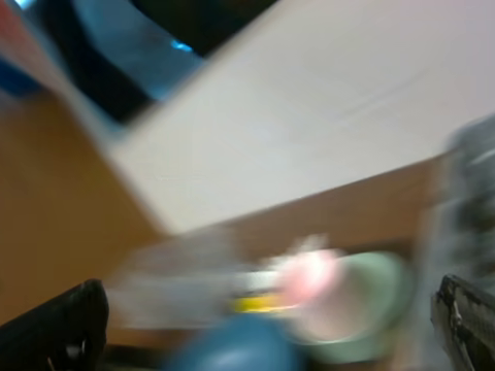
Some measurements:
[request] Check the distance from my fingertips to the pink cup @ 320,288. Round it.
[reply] 10 in.
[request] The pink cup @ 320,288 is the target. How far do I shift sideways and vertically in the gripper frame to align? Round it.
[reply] Right: 2 in; down: 6 in.
